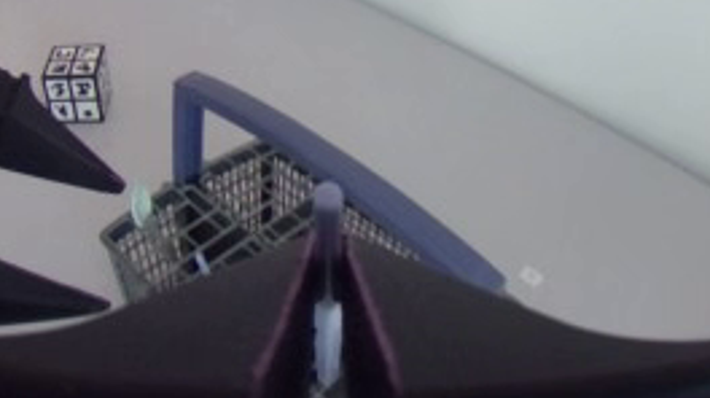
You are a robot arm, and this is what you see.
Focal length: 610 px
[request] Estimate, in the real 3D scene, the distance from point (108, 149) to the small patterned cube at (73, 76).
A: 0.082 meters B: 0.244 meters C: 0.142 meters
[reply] A
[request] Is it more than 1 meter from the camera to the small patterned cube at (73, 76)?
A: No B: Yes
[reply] A
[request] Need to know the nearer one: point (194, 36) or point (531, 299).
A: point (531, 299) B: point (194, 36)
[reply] A
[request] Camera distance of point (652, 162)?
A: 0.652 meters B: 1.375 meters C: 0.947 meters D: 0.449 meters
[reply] A
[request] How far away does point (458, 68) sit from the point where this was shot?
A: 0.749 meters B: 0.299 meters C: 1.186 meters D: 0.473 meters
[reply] A
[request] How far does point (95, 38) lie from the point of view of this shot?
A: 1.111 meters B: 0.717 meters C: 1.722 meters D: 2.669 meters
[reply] B
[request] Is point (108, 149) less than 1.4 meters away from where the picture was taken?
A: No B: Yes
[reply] B
